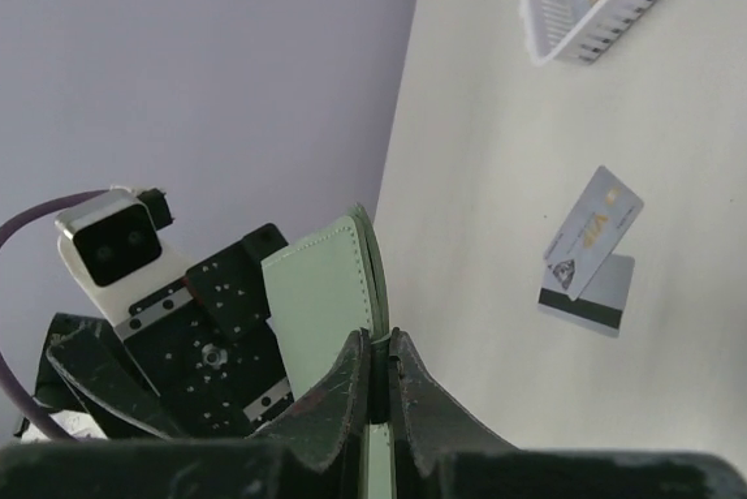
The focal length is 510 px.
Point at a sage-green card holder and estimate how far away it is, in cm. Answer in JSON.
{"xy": [323, 280], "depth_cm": 17.5}
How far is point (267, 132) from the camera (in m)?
0.787
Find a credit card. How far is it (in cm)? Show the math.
Position in the image: (607, 209)
Endpoints: (555, 278), (623, 184)
Apparent size = √((623 - 555)² + (278 - 184)²) = 116 px
Real size ≈ 8.6 cm
Depth = focal length × real size / apparent size = 510 × 8.6 / 116 = 37.8 cm
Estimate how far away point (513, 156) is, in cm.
46.8
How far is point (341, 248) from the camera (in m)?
0.165
